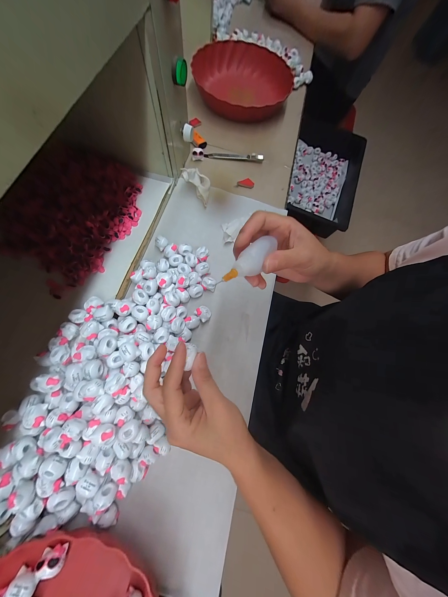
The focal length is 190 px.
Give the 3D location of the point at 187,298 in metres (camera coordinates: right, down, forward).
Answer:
(-0.060, 0.000, 0.323)

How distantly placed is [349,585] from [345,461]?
11.4 centimetres

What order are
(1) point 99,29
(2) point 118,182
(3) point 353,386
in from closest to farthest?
(3) point 353,386
(1) point 99,29
(2) point 118,182

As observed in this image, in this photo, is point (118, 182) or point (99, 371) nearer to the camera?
point (99, 371)

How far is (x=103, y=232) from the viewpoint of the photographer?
0.328 metres

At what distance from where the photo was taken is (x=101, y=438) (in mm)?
224

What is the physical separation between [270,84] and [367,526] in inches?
31.24

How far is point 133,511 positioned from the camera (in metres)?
0.254

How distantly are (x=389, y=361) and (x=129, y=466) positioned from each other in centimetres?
32.1

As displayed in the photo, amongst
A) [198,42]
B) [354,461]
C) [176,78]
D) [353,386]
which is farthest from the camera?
[198,42]

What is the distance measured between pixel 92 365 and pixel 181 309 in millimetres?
137

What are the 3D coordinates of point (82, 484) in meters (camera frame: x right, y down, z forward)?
(-0.163, 0.214, 0.224)

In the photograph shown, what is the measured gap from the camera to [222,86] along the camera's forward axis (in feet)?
1.729

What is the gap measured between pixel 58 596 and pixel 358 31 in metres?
1.131

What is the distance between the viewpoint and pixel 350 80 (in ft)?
1.916

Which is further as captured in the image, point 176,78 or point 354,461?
point 176,78

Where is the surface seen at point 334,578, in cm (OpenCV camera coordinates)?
(10.2, 25.9, 18.0)

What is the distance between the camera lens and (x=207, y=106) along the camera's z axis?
0.465 meters

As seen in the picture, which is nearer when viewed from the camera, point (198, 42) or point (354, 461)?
point (354, 461)

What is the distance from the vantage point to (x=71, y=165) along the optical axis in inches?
13.54

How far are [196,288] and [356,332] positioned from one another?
9.07 inches

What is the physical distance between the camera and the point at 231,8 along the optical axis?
56.8cm

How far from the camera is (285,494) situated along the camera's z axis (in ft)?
0.606
